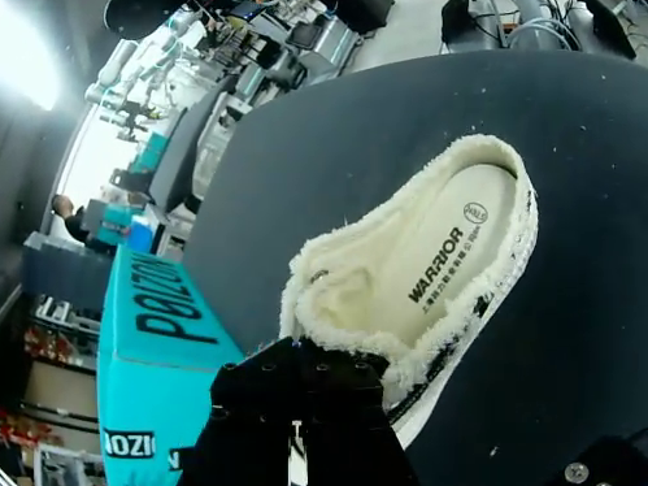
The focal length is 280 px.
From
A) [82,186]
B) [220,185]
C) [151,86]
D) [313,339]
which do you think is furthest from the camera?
[82,186]

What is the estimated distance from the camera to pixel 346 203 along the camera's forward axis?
26.4cm

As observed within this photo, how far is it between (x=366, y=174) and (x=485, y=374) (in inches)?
7.80

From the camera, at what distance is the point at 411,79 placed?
250 millimetres

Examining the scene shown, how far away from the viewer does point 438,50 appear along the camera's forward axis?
3.775ft

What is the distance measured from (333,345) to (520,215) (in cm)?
10.3

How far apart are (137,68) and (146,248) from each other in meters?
1.506

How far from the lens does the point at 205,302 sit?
40.9 centimetres

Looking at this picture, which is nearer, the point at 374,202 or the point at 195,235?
the point at 374,202

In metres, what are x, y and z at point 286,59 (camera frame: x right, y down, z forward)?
(-0.268, -1.505, 1.870)

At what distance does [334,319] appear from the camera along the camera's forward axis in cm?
12.2

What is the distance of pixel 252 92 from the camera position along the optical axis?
2760 mm

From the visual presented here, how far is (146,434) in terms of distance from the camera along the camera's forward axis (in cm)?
19.7

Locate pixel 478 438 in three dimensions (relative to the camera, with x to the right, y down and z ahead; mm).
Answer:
(100, 119, 117)

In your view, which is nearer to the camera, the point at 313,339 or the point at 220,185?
the point at 313,339

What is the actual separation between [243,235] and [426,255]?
0.298 m

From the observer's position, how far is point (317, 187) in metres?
0.302
